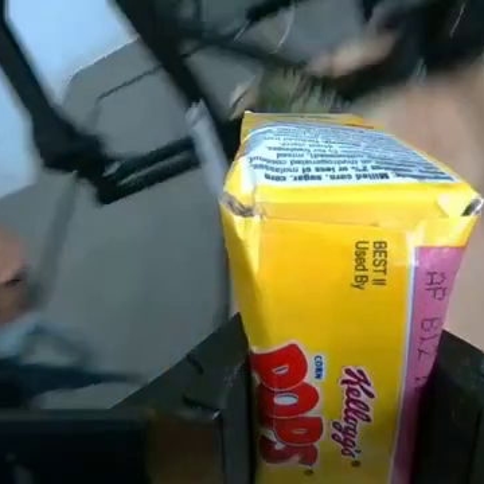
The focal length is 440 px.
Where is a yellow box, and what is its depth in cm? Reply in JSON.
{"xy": [350, 213], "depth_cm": 6.3}
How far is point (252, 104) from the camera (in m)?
0.637
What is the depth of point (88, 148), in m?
0.712
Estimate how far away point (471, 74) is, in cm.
61.0
